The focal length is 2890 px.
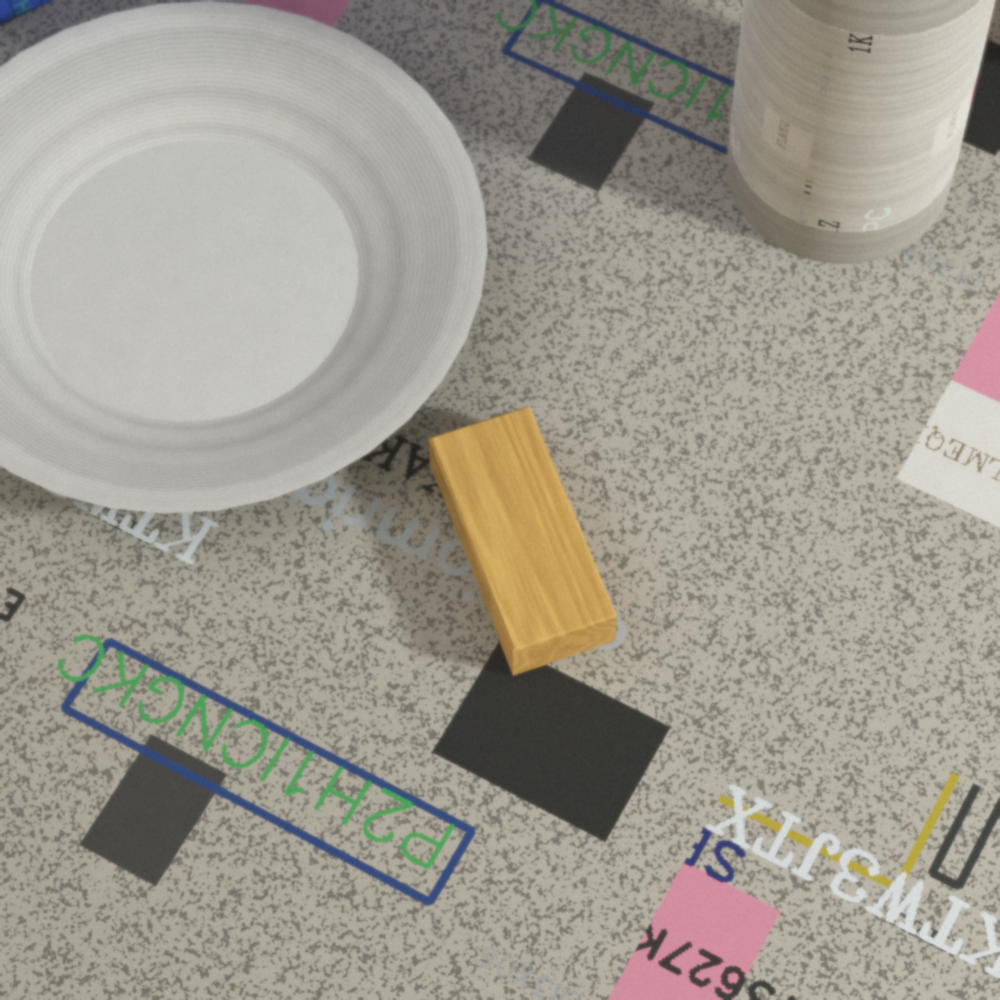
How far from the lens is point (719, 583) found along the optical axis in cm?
68.1

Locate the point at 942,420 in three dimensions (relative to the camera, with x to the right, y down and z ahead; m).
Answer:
(0.107, -0.019, 0.700)

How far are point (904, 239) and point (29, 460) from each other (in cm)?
22.1

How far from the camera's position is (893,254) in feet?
2.366

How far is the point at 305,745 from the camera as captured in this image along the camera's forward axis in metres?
0.663

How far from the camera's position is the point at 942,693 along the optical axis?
0.668 m

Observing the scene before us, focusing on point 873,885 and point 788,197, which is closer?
point 873,885

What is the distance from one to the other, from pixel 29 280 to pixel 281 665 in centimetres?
12.1

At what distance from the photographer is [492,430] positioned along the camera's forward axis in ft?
2.240

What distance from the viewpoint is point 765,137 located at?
2.260ft

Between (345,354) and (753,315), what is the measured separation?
0.101 m

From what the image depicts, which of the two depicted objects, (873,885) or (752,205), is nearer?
(873,885)

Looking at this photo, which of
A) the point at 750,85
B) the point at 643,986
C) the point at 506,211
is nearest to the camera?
the point at 643,986

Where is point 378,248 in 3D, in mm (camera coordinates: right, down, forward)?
(-30, -62, 715)

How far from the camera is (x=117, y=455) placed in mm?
684

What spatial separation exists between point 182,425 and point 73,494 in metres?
0.037

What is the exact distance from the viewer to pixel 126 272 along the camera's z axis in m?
0.716

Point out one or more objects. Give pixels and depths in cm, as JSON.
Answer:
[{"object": "plate", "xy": [222, 255], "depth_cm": 71.8}]
